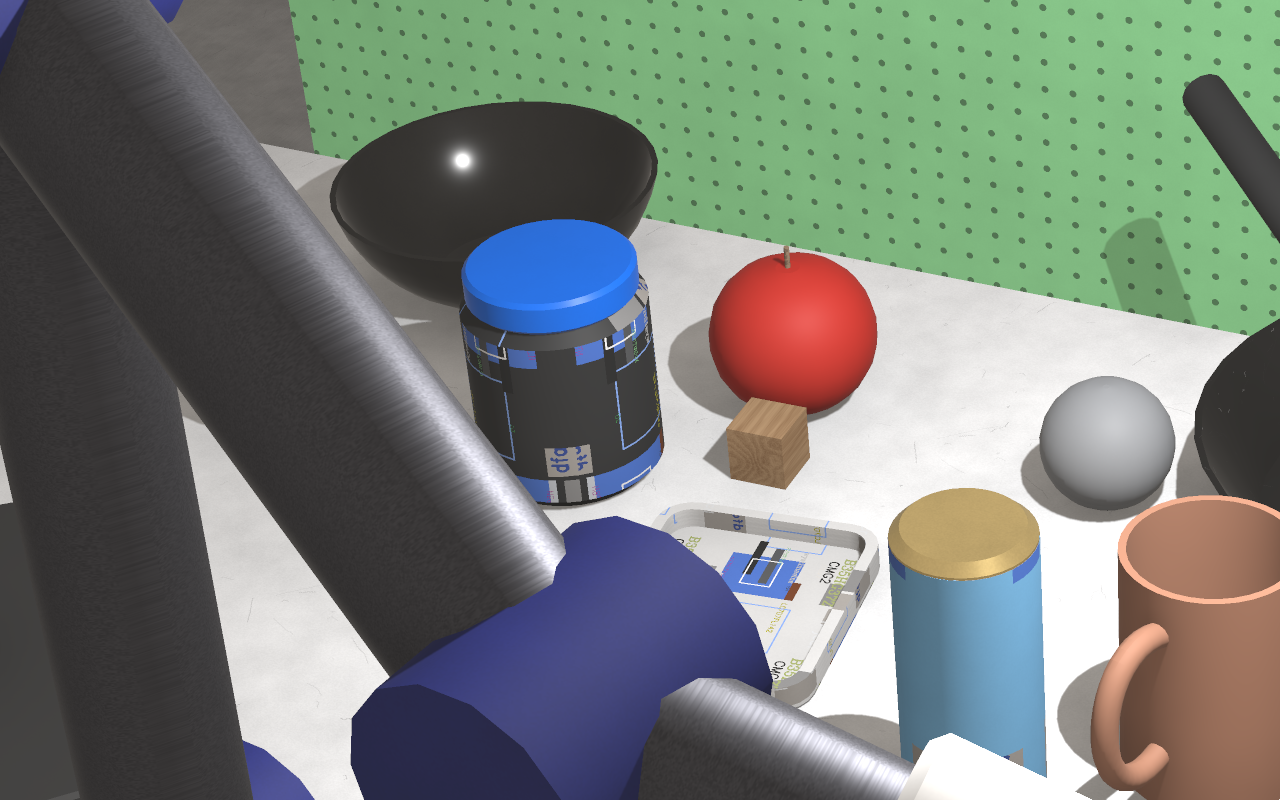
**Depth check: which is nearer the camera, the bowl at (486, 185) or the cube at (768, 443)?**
the cube

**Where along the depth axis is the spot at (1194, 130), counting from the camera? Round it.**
6 feet

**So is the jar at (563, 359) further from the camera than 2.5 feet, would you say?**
yes

